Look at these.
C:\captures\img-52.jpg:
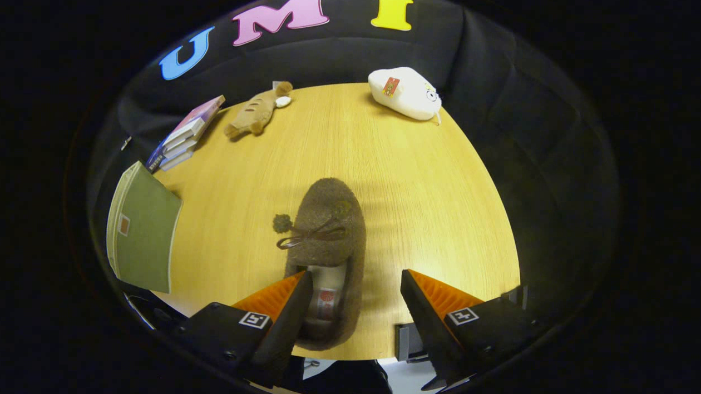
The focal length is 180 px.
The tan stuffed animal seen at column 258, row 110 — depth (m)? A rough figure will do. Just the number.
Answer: 0.37
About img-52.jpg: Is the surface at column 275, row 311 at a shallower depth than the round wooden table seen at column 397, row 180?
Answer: Yep
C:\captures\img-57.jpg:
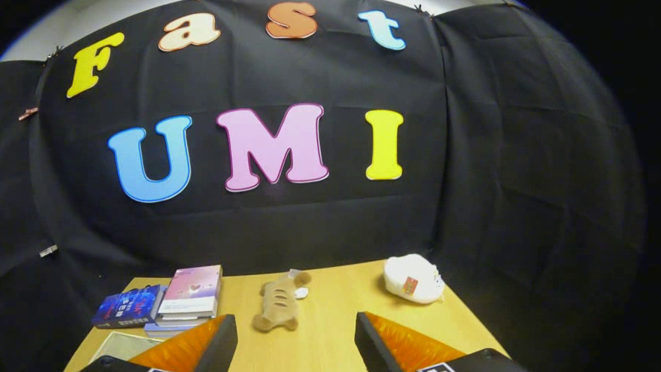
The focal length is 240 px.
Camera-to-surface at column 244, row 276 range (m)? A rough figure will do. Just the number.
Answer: 0.77
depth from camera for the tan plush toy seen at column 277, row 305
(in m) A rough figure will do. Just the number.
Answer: 0.52
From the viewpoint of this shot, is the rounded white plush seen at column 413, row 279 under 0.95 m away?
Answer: Yep
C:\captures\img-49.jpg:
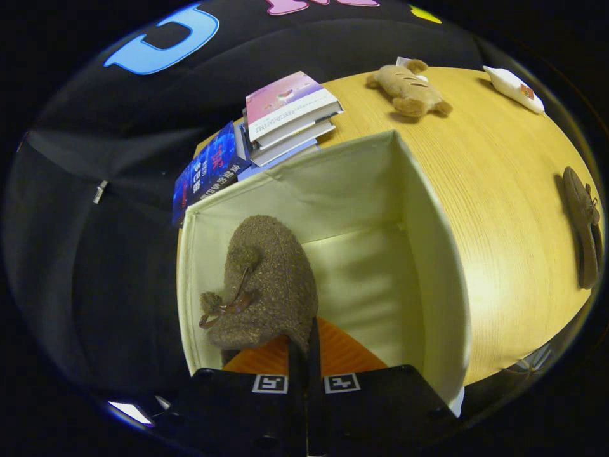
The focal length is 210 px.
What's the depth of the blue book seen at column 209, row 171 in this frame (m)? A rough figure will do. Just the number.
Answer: 0.40
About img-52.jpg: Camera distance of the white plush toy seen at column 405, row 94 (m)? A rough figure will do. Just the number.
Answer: 0.31
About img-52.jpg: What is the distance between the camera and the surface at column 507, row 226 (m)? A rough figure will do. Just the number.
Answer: 0.22
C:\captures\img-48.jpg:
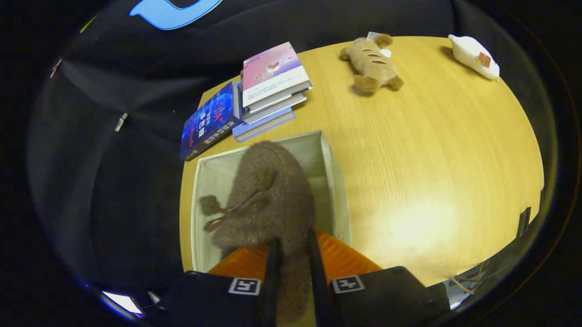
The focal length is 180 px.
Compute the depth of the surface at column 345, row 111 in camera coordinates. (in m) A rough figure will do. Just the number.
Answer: 0.39
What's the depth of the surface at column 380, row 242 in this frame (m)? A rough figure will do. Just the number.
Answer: 0.26
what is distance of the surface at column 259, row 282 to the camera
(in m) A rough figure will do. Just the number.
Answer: 0.07
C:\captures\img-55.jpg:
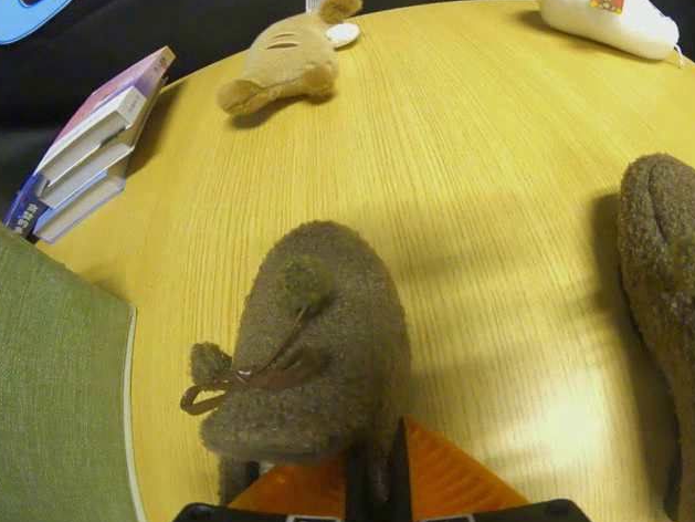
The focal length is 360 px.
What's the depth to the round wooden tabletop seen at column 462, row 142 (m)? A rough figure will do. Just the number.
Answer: 0.24
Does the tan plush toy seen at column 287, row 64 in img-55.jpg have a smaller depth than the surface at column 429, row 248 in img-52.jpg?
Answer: Nope
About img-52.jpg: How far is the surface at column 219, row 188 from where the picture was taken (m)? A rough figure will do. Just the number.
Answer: 0.31
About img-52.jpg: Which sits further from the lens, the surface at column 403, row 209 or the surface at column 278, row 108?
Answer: surface at column 278, row 108
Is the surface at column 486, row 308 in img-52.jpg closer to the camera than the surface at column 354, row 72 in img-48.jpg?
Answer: Yep
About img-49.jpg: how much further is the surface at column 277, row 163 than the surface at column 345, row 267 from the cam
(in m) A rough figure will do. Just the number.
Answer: 0.07
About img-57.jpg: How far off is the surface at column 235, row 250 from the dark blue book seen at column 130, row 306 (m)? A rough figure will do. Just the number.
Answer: 0.45
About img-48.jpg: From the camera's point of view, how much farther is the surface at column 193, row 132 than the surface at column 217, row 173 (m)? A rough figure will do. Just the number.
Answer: 0.25
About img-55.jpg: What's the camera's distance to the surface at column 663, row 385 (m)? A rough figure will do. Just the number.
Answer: 0.12
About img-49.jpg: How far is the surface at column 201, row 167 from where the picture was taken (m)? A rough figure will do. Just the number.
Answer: 0.43
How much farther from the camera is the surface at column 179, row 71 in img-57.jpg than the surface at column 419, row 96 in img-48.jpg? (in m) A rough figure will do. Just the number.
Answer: 0.32
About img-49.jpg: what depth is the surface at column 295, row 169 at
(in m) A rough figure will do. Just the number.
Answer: 0.16
